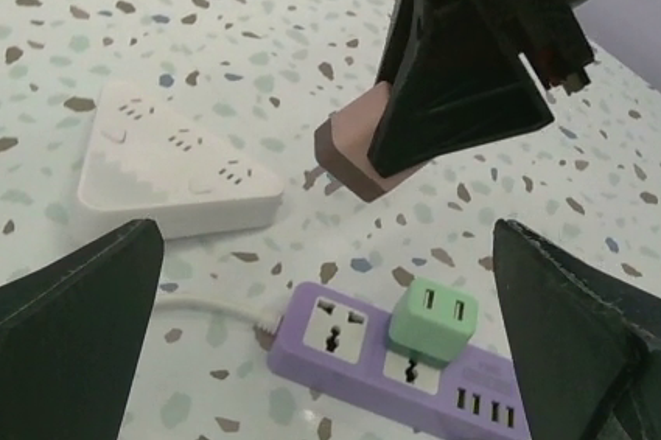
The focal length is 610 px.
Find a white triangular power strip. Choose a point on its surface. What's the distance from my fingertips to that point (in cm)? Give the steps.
Where the fingertips would meet: pixel (324, 234), depth ≈ 14.8 cm
White triangular power strip: pixel (153, 167), depth ≈ 37.8 cm
Forward = object depth − fingertip depth = 37.8 − 14.8 = 23.0 cm
Right of the fingertips ≈ -12.0 cm
Down from the fingertips ≈ -0.4 cm
Straight-line distance = √(forward² + right² + down²) = √(23.0² + (-12.0)² + (-0.4)²) = 25.9 cm
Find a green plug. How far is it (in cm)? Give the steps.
Pixel: (433, 322)
Edges: (396, 308), (470, 337)
Size in pixels = √((470 − 396)² + (337 − 308)²) = 79 px
Physical size ≈ 4.3 cm
Depth = focal length × physical size / size in pixels = 610 × 4.3 / 79 = 33.2 cm
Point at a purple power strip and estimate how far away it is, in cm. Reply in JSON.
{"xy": [475, 405], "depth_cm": 35.3}
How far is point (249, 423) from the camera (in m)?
0.331
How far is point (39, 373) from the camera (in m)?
0.090
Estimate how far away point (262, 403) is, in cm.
34.1
